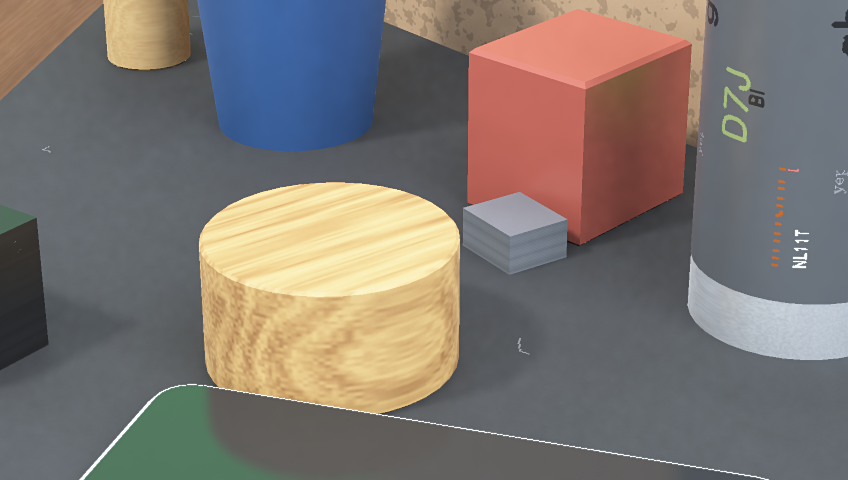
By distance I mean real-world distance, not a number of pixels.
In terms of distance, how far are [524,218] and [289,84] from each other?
0.096 metres

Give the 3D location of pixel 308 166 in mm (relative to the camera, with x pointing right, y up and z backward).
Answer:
(-34, 22, -582)

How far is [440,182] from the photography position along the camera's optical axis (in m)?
0.571

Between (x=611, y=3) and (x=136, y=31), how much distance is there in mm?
156

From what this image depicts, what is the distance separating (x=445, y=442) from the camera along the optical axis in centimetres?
42.7

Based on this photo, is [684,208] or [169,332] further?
[684,208]

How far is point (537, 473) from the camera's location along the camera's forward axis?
16.37 inches

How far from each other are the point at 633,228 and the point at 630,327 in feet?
0.189

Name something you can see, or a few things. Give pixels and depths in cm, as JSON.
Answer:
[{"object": "block", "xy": [580, 119], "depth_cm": 51.6}]

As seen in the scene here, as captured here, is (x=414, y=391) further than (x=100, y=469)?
Yes

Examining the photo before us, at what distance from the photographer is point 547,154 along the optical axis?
20.79 inches

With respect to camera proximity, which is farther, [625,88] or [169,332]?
[625,88]

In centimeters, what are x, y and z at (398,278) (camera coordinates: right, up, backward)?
(-0.6, -0.9, -44.3)

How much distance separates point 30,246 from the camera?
0.470 metres

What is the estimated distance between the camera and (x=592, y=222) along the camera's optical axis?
53.2 centimetres

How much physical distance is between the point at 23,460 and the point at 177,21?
0.804 feet

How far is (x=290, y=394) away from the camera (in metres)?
0.449

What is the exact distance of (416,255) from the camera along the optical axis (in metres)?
0.454
